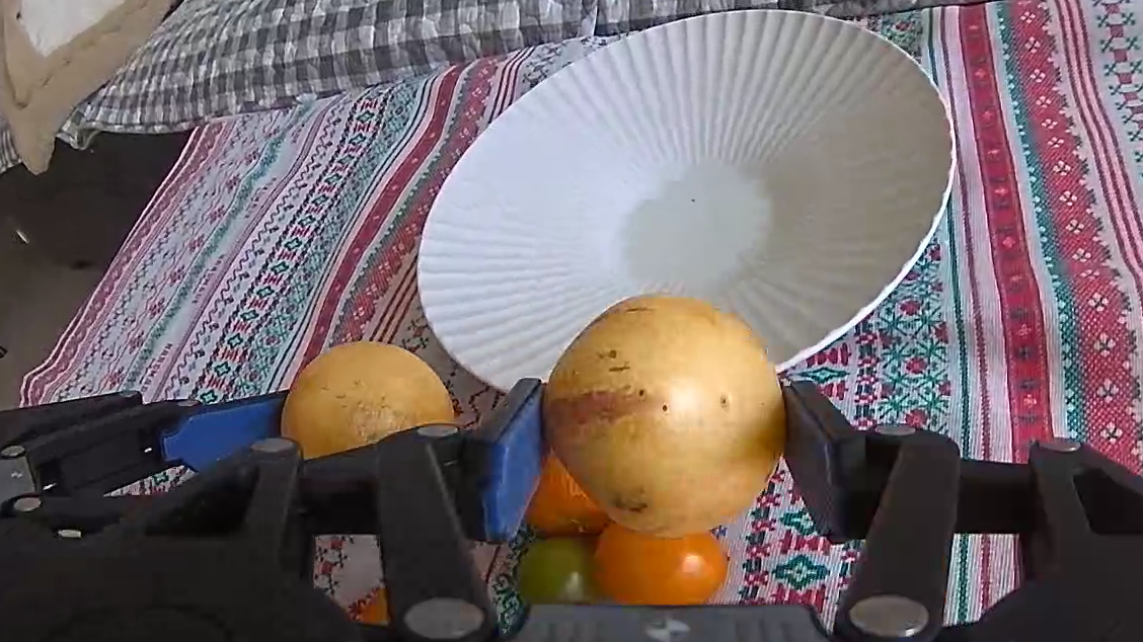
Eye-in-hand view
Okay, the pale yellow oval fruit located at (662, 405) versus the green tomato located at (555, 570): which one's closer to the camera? The pale yellow oval fruit
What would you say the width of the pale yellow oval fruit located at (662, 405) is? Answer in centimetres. 4.2cm
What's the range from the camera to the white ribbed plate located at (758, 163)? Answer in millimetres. 314mm
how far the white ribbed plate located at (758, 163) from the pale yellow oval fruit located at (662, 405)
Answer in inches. 8.1in
